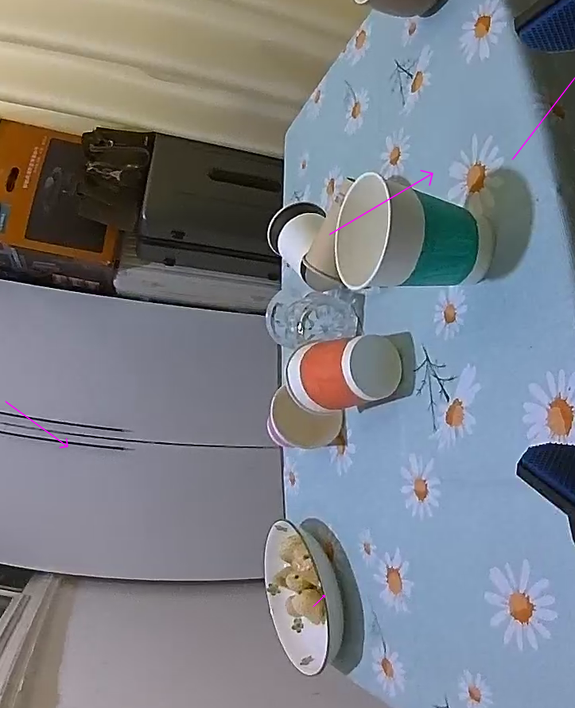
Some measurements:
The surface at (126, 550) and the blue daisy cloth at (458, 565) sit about 152.5 centimeters from each other.
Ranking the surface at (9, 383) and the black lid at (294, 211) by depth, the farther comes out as the surface at (9, 383).
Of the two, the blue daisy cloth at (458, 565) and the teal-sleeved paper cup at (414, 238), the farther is the blue daisy cloth.
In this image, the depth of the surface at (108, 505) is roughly 158.7 centimeters.
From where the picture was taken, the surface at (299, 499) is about 62.3 centimeters away.
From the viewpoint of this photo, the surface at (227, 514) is 171.7 centimeters away.
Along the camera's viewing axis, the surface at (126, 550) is 157.2 centimeters out.
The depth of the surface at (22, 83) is 115.0 centimeters.
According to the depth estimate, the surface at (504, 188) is 29.3 centimeters from the camera.
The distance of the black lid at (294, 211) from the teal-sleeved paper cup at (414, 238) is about 28.0 centimeters.
